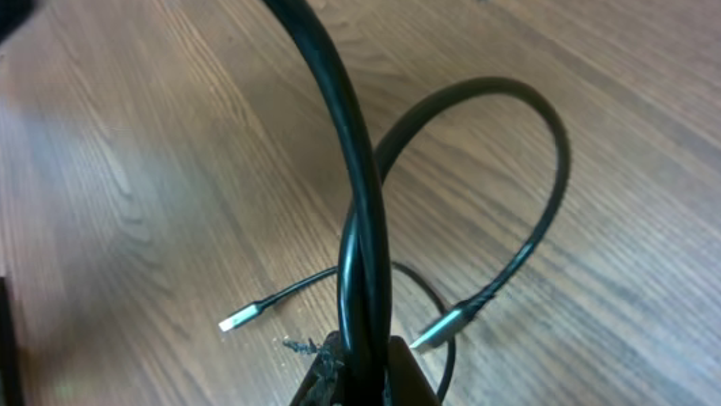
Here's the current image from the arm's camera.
Tell me how far into the scene the surface at 379,109 sits, measured from the camera. (Unit: millimetres)
363 mm.
The surface at 46,341 to the surface at 528,170, how far, in millimetres?
502 mm.
The surface at 528,170 — depth, in millimetres?
294 mm.
What depth would a depth sensor at the camera report for the surface at 33,243, in millimetres?
534 mm.
Find the distance between the surface at 421,76 and the surface at 379,109. (Unit: millimetres)
43 mm.
